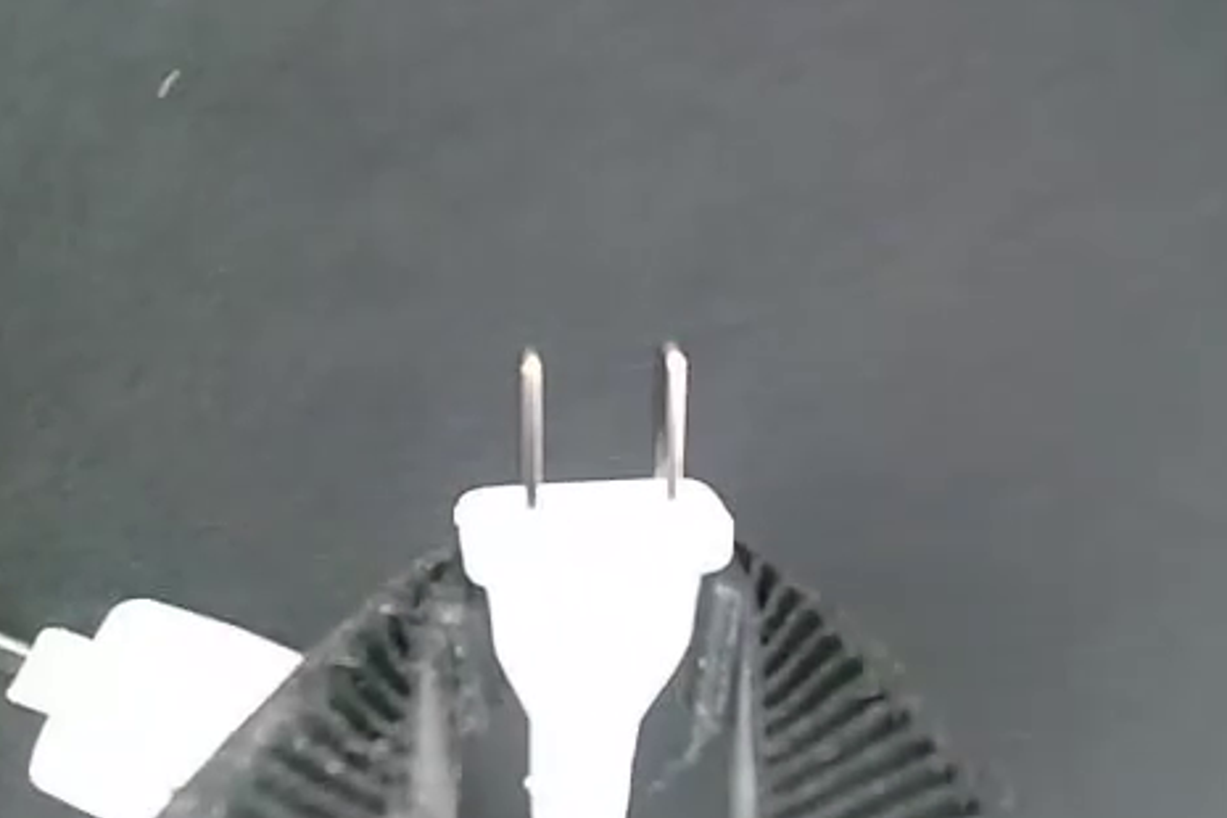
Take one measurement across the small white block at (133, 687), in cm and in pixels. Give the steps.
Actual span ≈ 3.8 cm
Endpoints: (39, 789), (201, 615)
Apparent span = √((201 - 39)² + (789 - 615)²) = 238 px
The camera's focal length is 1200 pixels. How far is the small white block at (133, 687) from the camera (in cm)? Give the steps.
Distance from the camera = focal length × actual span / apparent span = 1200 × 3.8 / 238 = 19.2 cm
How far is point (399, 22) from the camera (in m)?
0.20
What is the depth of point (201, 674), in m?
0.20
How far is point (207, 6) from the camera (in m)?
0.19
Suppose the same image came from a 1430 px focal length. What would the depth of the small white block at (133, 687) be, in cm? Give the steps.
Distance from the camera = focal length × actual span / apparent span = 1430 × 3.8 / 238 = 22.8 cm
